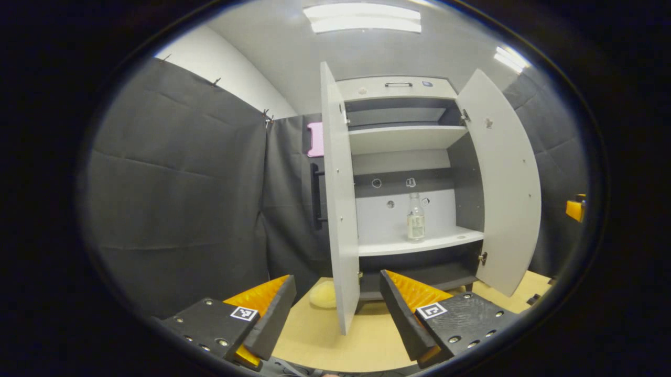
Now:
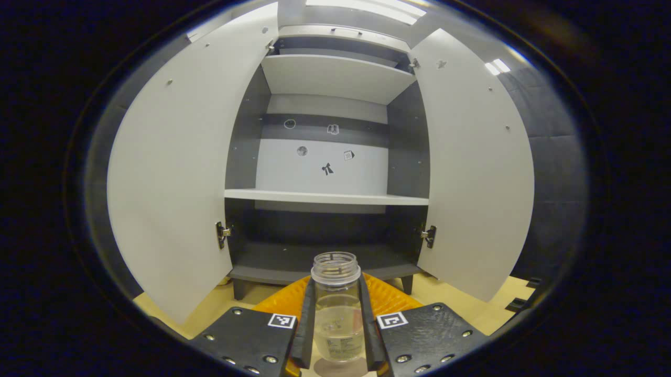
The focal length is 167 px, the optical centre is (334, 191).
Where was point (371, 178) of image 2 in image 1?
[444, 215]
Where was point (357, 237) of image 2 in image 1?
[437, 261]
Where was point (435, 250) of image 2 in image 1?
[486, 267]
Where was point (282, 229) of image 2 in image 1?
[384, 263]
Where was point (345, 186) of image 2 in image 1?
[426, 225]
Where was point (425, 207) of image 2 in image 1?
[481, 240]
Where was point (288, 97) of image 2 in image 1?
[368, 157]
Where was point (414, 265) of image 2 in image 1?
[474, 276]
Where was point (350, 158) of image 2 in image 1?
[427, 204]
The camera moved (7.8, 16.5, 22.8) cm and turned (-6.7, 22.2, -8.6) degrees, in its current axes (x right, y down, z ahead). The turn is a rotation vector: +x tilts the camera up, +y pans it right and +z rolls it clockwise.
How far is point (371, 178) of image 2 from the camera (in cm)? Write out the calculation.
Match in image 1: (444, 215)
Lens distortion: too large to triangulate
Depth ≈ 66.3 cm
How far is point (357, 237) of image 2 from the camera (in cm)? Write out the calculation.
Match in image 1: (437, 261)
Lens distortion: too large to triangulate
Depth ≈ 62.8 cm
